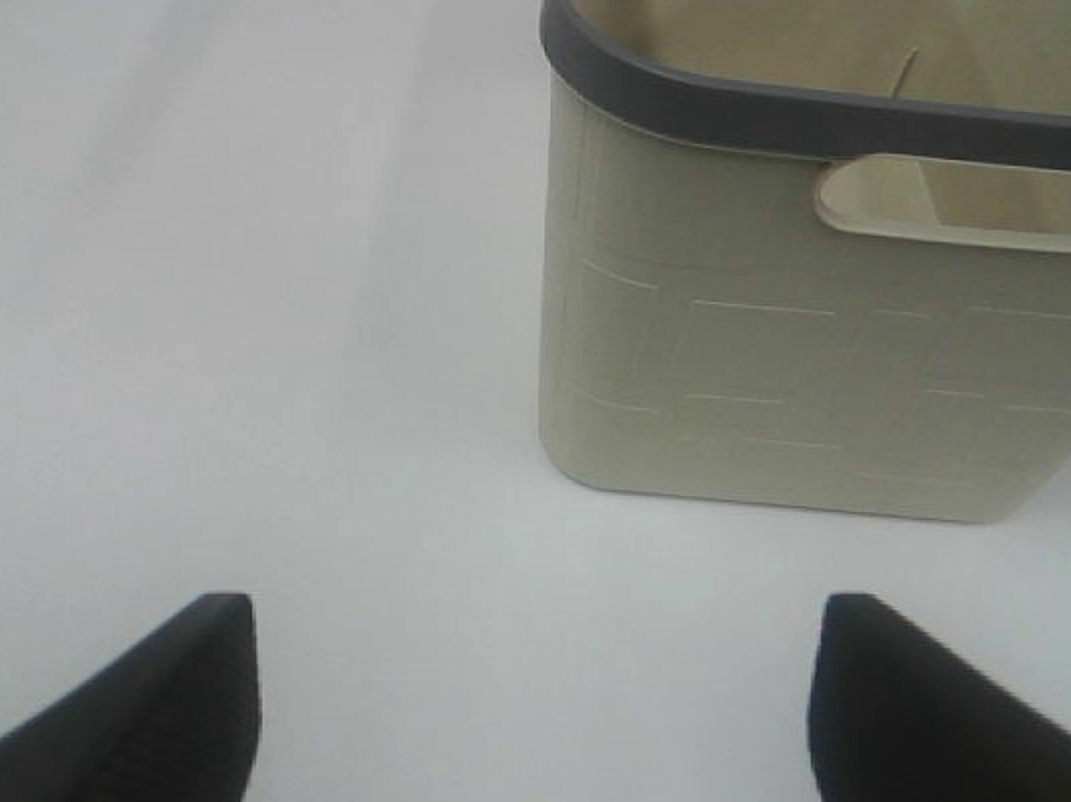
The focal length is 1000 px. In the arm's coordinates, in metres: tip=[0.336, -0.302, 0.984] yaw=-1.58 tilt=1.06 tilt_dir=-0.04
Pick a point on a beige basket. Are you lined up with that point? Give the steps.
Beige basket: at (855, 361)
Going straight down, the gripper lands: below the picture
Offset right in the picture: about 0.118 m
Offset up in the picture: about 0.169 m
Picture right, in the arm's axes = (cos(yaw), sin(yaw)) = (cos(-1.58), sin(-1.58)) = (-0.009, -1.000)
Picture up, in the arm's axes = (-sin(yaw), cos(yaw)) = (1.000, -0.009)
Move = offset right * picture right + offset up * picture up = 0.118 * (-0.009, -1.000) + 0.169 * (1.000, -0.009) = (0.168, -0.120) m
Target = tip + move = (0.336, -0.302) + (0.168, -0.120) = (0.504, -0.422) m
Distance to move = sqrt(0.168^2 + (-0.120)^2) = 0.206 m
Lined up (within 0.02 m)? 0.206 >= 0.02, so no
